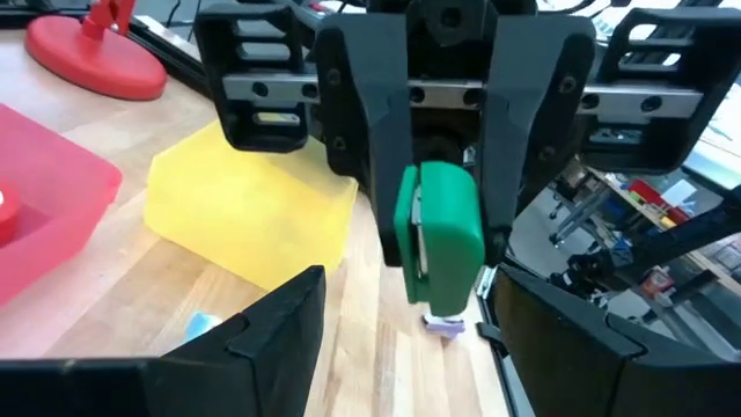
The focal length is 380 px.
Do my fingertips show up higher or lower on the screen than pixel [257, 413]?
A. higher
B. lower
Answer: A.
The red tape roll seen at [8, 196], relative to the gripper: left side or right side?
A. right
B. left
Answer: B.
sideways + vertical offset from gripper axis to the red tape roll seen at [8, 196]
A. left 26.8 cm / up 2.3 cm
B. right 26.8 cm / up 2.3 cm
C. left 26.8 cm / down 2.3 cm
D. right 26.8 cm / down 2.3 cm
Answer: C.
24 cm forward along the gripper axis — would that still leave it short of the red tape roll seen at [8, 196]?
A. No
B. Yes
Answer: A.
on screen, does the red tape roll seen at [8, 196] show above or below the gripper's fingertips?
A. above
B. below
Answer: A.
